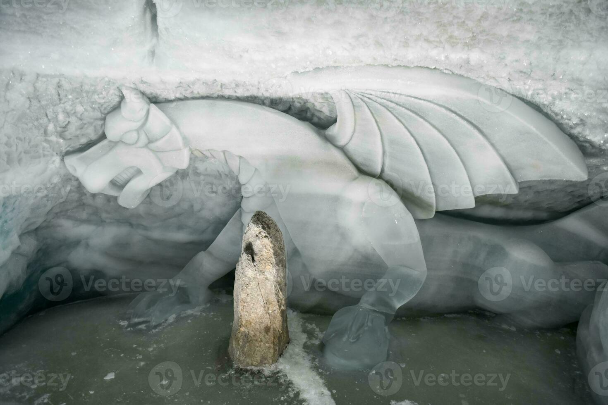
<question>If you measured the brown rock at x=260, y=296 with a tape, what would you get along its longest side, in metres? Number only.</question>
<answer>0.71</answer>
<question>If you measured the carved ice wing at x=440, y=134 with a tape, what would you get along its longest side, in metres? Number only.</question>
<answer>1.54</answer>
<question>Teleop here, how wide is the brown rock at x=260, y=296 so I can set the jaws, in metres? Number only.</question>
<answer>0.24</answer>
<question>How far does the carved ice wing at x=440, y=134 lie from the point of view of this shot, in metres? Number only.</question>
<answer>3.83</answer>
